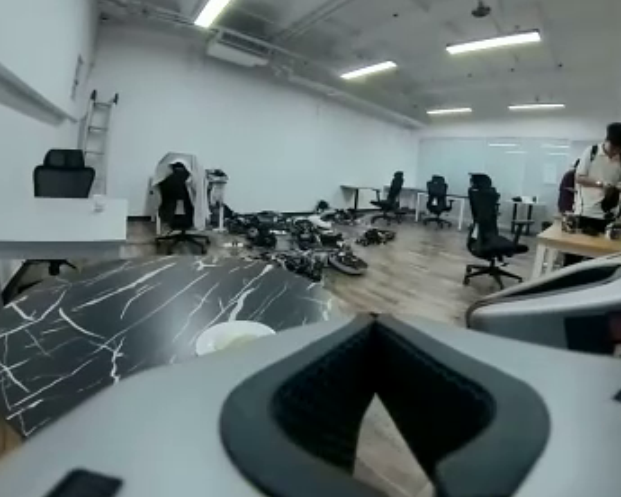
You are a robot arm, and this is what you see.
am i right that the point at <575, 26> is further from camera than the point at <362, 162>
no

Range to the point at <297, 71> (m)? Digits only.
4.37

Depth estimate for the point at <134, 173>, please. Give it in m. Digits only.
3.82

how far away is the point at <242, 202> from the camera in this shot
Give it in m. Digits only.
4.88

